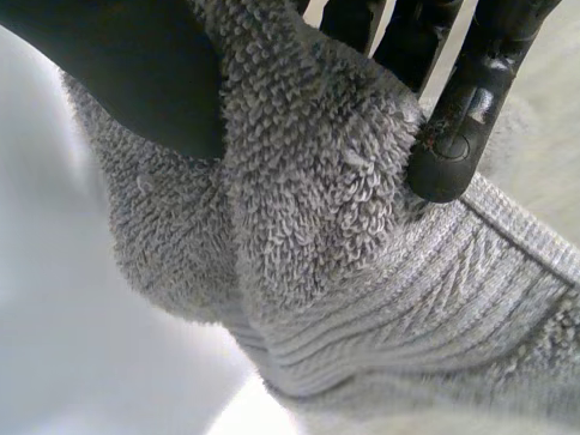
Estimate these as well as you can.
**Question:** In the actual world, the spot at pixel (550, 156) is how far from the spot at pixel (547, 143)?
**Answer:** 1.7 cm

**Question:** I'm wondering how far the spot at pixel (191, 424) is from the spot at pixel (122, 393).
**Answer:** 7.4 cm

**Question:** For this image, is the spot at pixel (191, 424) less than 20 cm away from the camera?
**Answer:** no

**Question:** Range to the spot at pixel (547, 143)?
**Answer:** 56.3 cm

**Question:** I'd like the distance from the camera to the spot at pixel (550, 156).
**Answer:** 56.2 cm

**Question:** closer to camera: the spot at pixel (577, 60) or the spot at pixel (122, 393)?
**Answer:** the spot at pixel (122, 393)

